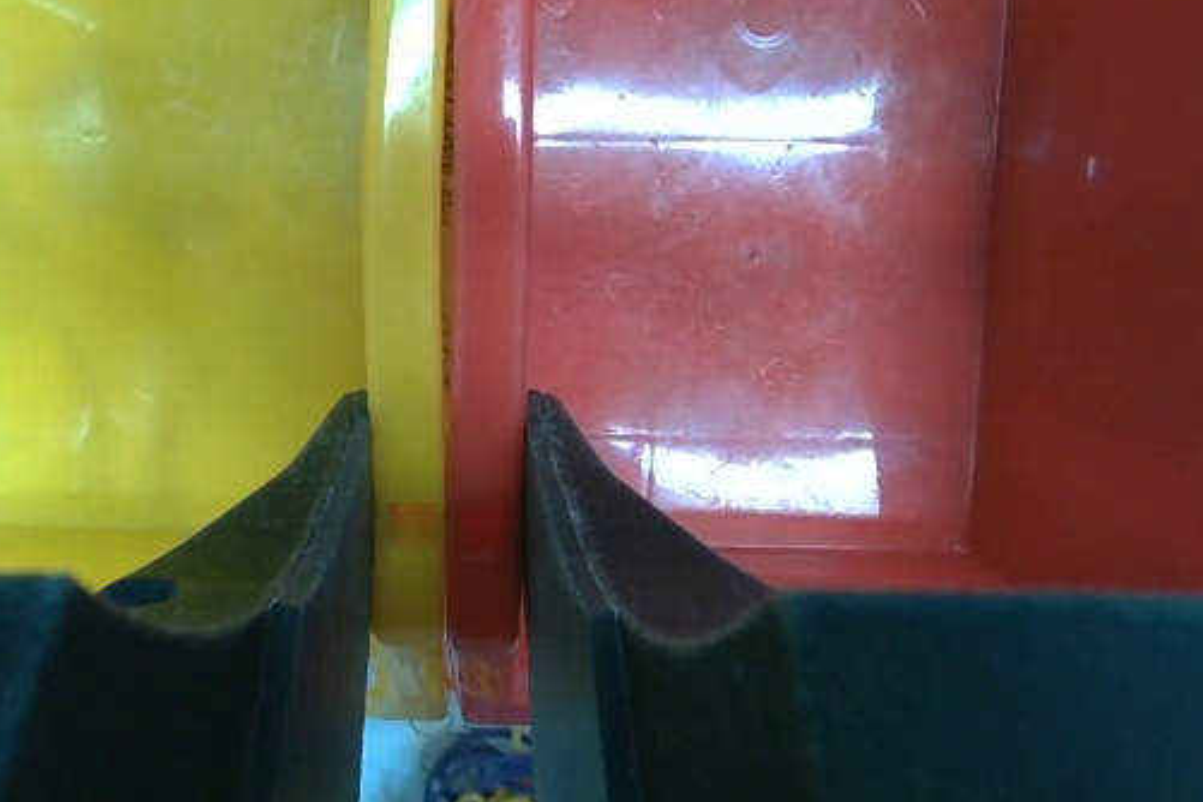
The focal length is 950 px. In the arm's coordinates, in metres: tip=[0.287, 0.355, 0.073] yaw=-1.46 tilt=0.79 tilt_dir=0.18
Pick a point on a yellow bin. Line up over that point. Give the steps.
Yellow bin: at (126, 193)
Going straight down, the gripper lands at: (453, 419)
Error right in the image ≈ -0.074 m
Error up in the image ≈ 0.036 m
Image right, in the arm's axes = (cos(yaw), sin(yaw)) = (cos(-1.46), sin(-1.46)) = (0.111, -0.994)
Image up, in the arm's axes = (-sin(yaw), cos(yaw)) = (0.994, 0.111)
Move = error right · image right + error up · image up = -0.074 · (0.111, -0.994) + 0.036 · (0.994, 0.111) = (0.028, 0.078) m
New position = tip + move = (0.287, 0.355) + (0.028, 0.078) = (0.315, 0.433) m
Length of the move = √(0.028² + 0.078²) = 0.083 m
Lined up before the move (within 0.02 m)? 0.083 ≥ 0.02, so no
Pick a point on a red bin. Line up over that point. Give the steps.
Red bin: at (774, 193)
Going straight down, the gripper lands at: (453, 419)
Error right in the image ≈ 0.063 m
Error up in the image ≈ 0.036 m
Image right, in the arm's axes = (cos(yaw), sin(yaw)) = (cos(-1.46), sin(-1.46)) = (0.111, -0.994)
Image up, in the arm's axes = (-sin(yaw), cos(yaw)) = (0.994, 0.111)
Move = error right · image right + error up · image up = 0.063 · (0.111, -0.994) + 0.036 · (0.994, 0.111) = (0.043, -0.059) m
New position = tip + move = (0.287, 0.355) + (0.043, -0.059) = (0.330, 0.296) m
Length of the move = √(0.043² + (-0.059)²) = 0.073 m
Lined up before the move (within 0.02 m)? 0.073 ≥ 0.02, so no
